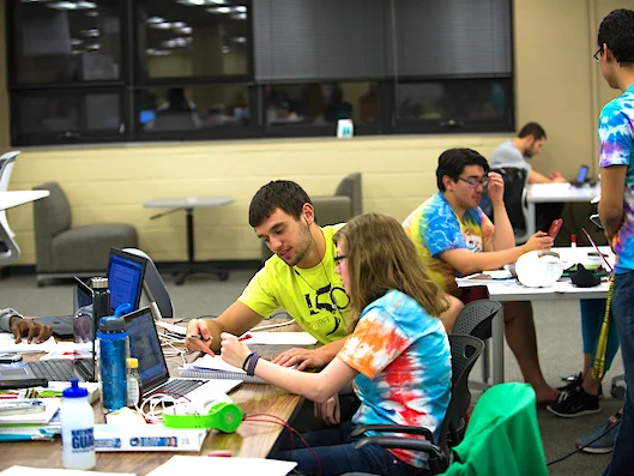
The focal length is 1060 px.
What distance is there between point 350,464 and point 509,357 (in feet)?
11.4

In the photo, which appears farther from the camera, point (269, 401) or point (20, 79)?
point (20, 79)

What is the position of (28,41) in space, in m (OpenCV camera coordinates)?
(-2.62, -1.78, 9.61)

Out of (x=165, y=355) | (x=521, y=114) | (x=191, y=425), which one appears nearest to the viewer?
(x=191, y=425)

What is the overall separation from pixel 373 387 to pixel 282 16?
7.08 m

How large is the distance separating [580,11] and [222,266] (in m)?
3.84

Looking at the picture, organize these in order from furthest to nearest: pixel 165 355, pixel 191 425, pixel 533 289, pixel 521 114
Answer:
1. pixel 521 114
2. pixel 533 289
3. pixel 165 355
4. pixel 191 425

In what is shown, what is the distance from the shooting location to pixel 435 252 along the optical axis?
4.42 m

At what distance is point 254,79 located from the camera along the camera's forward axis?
952 cm

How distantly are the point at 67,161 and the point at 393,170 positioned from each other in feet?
9.49

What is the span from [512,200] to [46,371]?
5.24 m

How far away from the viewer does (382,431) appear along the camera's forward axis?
105 inches

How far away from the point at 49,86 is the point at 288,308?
268 inches

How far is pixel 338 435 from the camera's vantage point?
3123 millimetres

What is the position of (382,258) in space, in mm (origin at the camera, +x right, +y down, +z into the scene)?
(172, 53, 2756)

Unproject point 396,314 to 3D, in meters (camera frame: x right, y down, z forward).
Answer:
(0.20, 0.20, 2.70)

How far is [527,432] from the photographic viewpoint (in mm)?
2054

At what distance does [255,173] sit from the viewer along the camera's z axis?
9.37 metres

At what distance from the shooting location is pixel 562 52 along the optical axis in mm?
9168

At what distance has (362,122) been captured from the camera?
9.59 meters

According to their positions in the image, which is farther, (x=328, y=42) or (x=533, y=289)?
(x=328, y=42)

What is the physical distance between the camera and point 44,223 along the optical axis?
8.89 m

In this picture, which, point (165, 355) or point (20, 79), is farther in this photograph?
point (20, 79)
